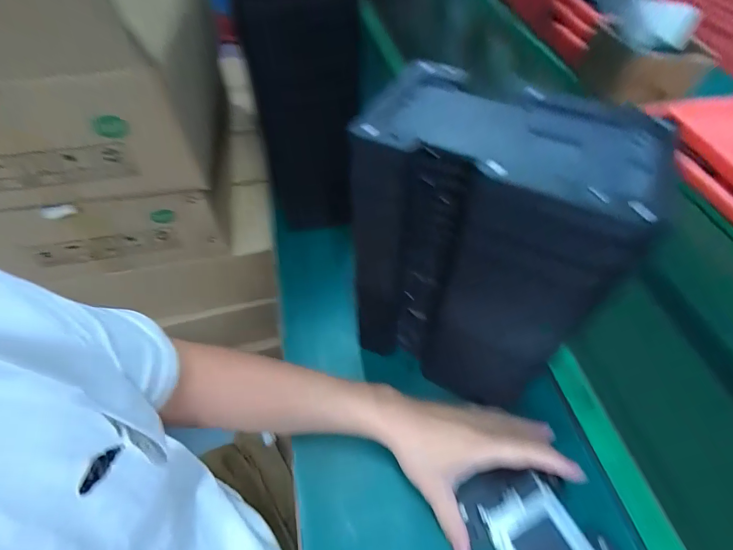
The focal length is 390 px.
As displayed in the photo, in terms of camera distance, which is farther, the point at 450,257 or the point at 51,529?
the point at 450,257

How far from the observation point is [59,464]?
203 millimetres

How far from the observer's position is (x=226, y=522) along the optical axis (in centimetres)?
35.6

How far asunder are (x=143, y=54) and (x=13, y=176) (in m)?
0.21

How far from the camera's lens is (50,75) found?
40.6 centimetres

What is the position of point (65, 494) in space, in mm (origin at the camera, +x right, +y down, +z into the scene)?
(-153, 112, 199)

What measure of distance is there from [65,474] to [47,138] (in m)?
0.43

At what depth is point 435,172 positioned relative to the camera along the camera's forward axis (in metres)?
0.26

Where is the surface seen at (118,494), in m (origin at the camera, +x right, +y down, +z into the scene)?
(-0.146, 0.128, 0.228)

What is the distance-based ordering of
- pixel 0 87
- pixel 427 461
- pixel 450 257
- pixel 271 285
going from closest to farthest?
1. pixel 450 257
2. pixel 427 461
3. pixel 0 87
4. pixel 271 285

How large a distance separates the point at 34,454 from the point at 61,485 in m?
0.02

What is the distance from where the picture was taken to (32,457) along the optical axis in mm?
193

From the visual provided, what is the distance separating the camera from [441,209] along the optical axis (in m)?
0.28

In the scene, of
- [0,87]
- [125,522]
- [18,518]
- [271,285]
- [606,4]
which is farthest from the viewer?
[606,4]

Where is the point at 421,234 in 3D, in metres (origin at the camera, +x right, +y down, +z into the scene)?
(0.044, -0.033, 0.311)

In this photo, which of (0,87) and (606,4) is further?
(606,4)

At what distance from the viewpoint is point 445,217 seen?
0.952 ft

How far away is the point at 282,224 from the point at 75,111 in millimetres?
269

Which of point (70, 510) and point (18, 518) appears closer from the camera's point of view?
point (18, 518)

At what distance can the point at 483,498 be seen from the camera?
1.210ft

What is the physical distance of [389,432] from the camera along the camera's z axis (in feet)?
1.22

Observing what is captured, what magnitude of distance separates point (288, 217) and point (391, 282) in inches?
9.83

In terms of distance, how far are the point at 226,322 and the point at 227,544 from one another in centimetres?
43.2
